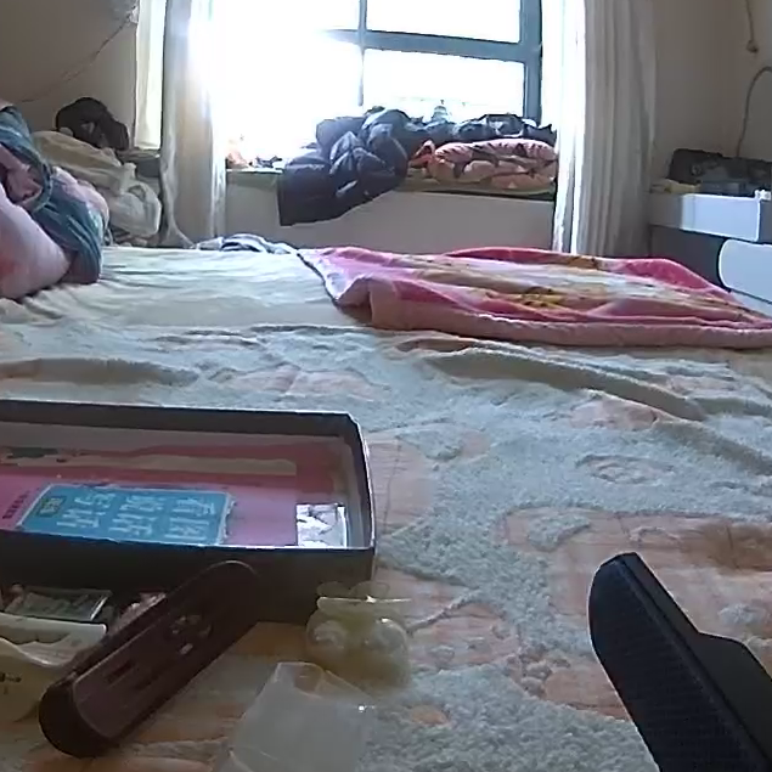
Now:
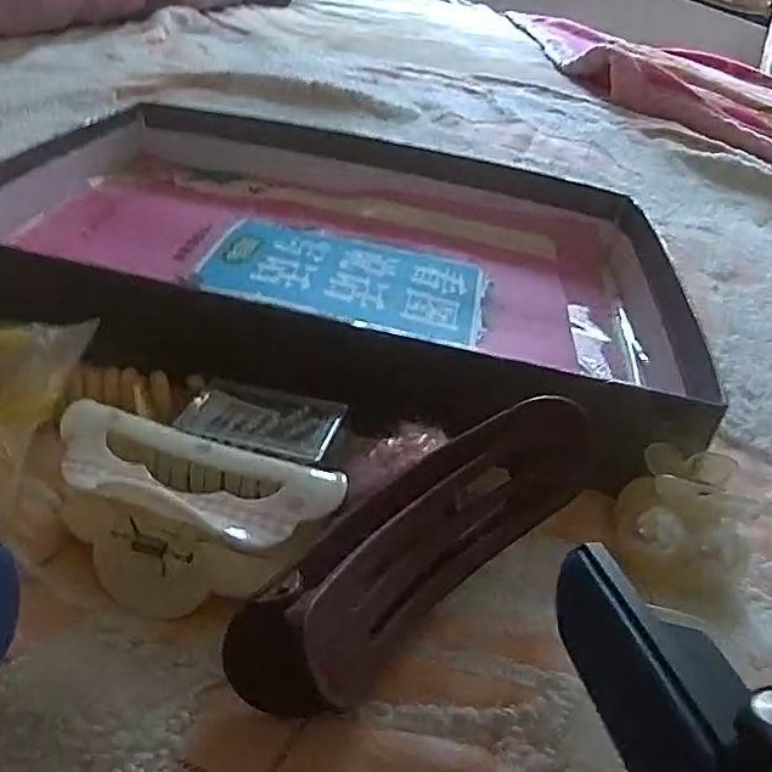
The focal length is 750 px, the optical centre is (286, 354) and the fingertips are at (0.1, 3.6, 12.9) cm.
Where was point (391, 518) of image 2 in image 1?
[129, 641]
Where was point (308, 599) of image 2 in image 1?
[76, 680]
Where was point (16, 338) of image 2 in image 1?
out of view
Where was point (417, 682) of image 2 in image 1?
[159, 733]
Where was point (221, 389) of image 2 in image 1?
[33, 592]
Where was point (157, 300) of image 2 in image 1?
out of view
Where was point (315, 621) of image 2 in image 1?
[80, 689]
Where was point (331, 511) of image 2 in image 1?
[96, 643]
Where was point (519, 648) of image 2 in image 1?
[222, 711]
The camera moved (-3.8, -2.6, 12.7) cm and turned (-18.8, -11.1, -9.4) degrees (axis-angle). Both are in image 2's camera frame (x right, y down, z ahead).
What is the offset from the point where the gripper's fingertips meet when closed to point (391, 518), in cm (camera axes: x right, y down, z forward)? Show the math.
In image 1: (129, 641)
Lens distortion: too large to triangulate
Depth by eye ≈ 16.5 cm
Right of the camera = (x - centre x) · depth / focal length = (391 - 286) · 16.5 / 750 = 2.3 cm
Down from the camera = (y - centre y) · depth / focal length = (518 - 354) · 16.5 / 750 = 3.6 cm
From the fingertips = (right, down, depth) - fingertips = (2.3, 3.6, 16.5) - (0.1, 3.6, 12.9) = (2.2, 0.0, 3.6) cm
Between the fingers? no
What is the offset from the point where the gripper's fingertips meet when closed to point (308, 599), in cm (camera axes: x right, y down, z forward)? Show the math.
In image 1: (76, 680)
Lens distortion: too large to triangulate
Depth by eye ≈ 13.9 cm
Right of the camera ≈ 0.4 cm
Down from the camera ≈ 4.7 cm
From the fingertips = (right, down, depth) - fingertips = (0.4, 4.7, 13.9) - (0.1, 3.6, 12.9) = (0.3, 1.1, 1.0) cm
Between the fingers? maybe
